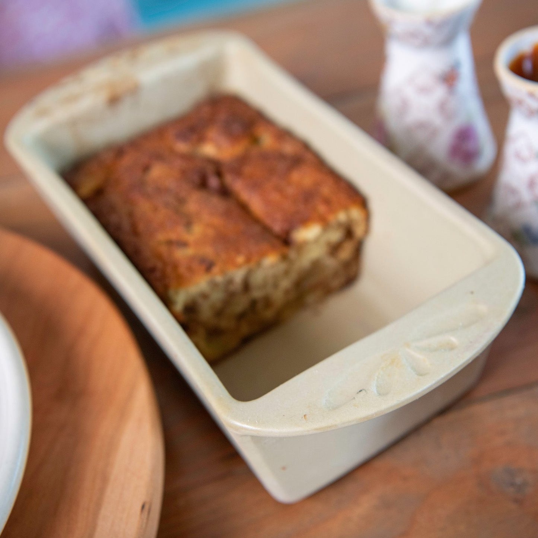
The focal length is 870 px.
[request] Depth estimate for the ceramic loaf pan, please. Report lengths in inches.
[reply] 16.6
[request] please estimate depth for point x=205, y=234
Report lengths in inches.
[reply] 16.4
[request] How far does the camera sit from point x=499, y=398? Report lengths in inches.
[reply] 15.0
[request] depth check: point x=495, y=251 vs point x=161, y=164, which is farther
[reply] point x=161, y=164
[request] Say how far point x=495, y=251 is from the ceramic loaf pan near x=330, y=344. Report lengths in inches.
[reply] 4.1
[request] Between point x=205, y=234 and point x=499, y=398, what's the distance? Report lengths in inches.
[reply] 6.0
